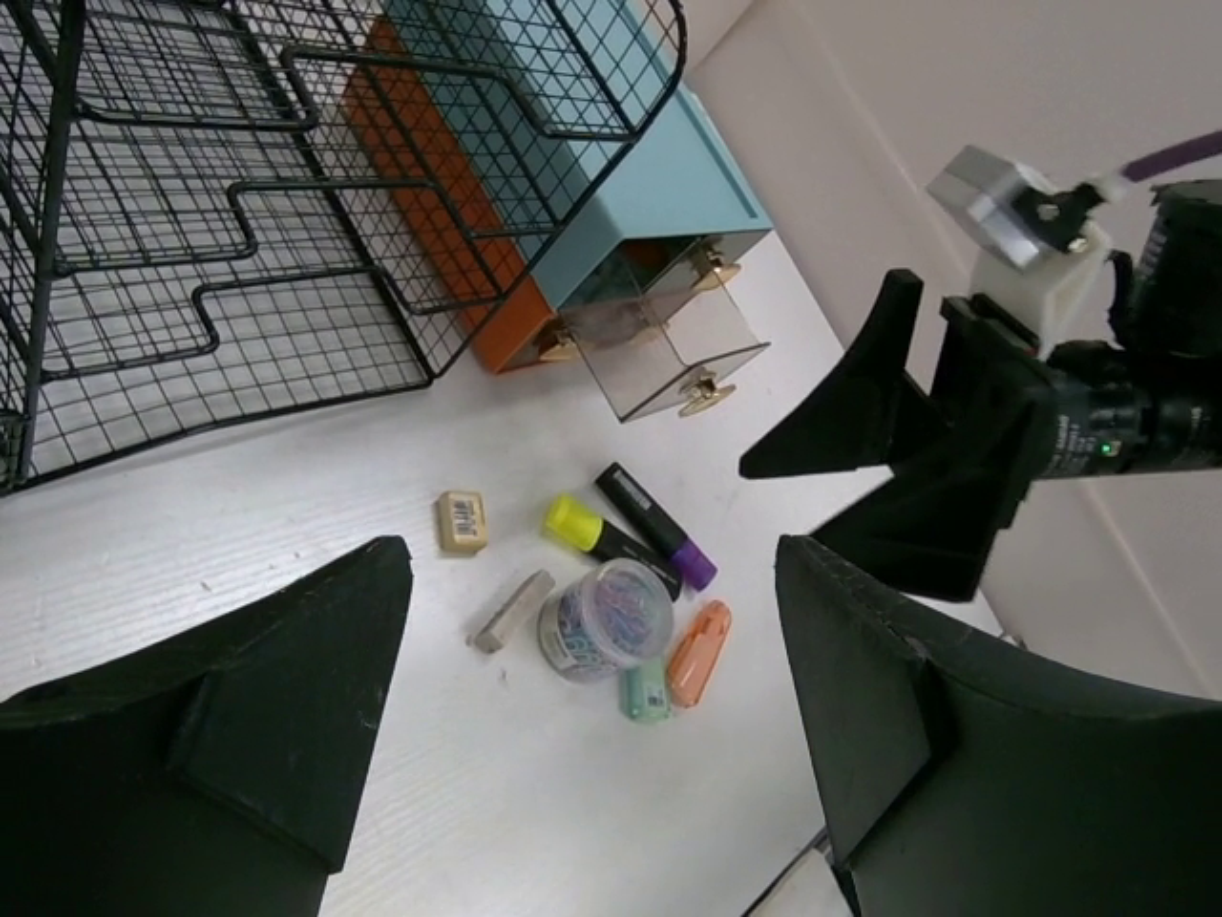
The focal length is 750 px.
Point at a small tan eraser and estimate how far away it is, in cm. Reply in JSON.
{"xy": [461, 507], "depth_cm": 42.3}
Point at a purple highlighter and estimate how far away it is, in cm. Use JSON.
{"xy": [631, 497], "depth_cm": 50.7}
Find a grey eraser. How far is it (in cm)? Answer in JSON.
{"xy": [531, 593], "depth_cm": 41.8}
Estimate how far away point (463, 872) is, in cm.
34.9
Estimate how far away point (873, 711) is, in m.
0.092
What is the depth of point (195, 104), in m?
0.442
